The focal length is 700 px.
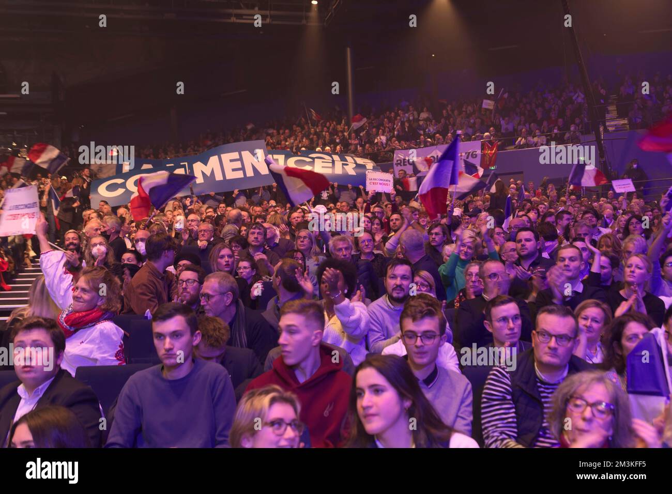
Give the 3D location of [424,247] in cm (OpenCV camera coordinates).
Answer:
(91, 1, 712)

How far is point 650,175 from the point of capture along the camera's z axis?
18109 millimetres

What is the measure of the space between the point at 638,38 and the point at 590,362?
808 inches

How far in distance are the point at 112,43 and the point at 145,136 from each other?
322cm

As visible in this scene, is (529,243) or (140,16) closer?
(529,243)

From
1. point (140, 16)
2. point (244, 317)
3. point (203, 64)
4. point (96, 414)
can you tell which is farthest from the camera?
point (203, 64)

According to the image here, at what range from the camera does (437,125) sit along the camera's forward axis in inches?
808

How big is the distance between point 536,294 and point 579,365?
1944 mm

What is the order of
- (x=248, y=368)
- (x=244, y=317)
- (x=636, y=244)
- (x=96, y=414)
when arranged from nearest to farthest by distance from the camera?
(x=96, y=414), (x=248, y=368), (x=244, y=317), (x=636, y=244)

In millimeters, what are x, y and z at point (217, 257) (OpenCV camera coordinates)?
(-1066, 96, 6285)

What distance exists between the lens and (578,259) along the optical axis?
17.6 ft

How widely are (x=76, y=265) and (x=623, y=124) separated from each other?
51.3ft

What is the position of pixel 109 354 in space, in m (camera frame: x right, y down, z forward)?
(-1.43, 0.68, 4.40)

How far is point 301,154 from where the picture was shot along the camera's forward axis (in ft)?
40.3

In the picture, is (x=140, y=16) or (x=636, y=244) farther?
(x=140, y=16)

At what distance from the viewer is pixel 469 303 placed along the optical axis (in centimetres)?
521

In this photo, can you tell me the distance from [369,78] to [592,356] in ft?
70.1

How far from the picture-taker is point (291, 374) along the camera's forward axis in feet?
11.6

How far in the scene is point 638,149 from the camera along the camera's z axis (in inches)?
696

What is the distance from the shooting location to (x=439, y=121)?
21.3m

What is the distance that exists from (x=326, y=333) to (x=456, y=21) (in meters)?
20.8

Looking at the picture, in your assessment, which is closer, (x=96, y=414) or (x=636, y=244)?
(x=96, y=414)

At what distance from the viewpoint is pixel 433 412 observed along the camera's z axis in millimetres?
2818
